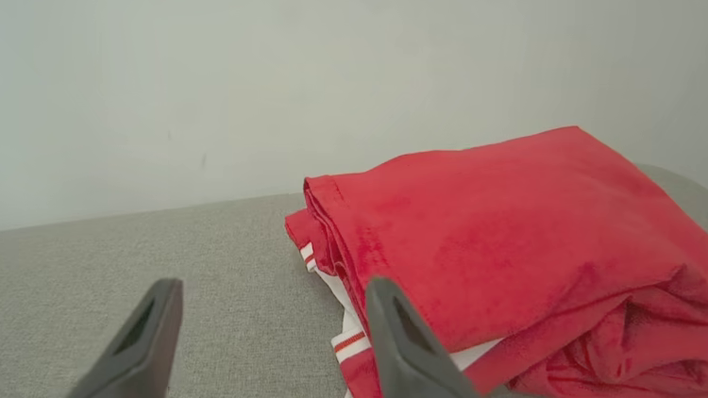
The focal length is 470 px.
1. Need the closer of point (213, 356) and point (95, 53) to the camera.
The closer one is point (213, 356).
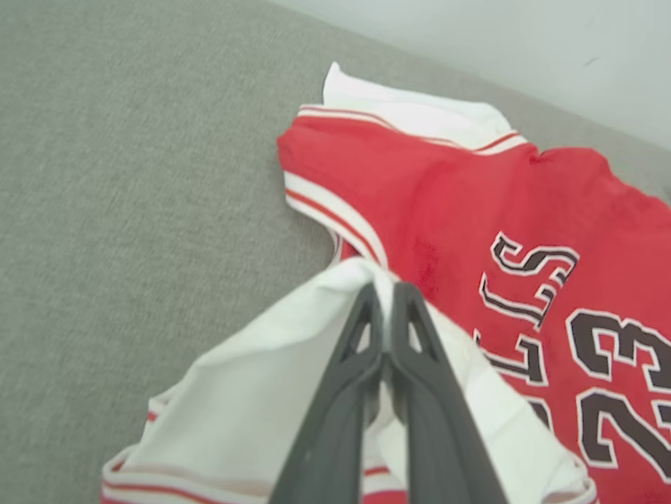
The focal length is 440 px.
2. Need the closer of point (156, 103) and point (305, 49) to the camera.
The closer one is point (156, 103).
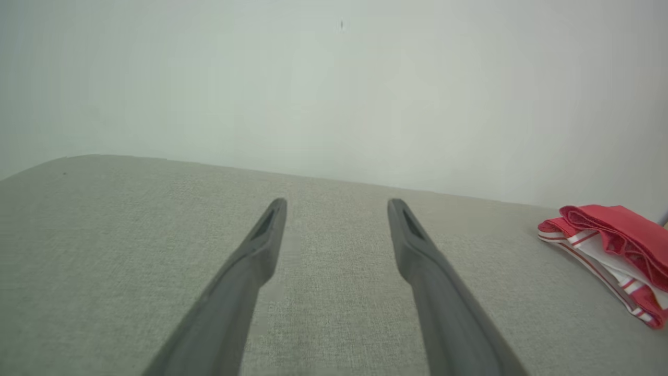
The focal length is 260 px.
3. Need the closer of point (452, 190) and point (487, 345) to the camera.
The closer one is point (487, 345).
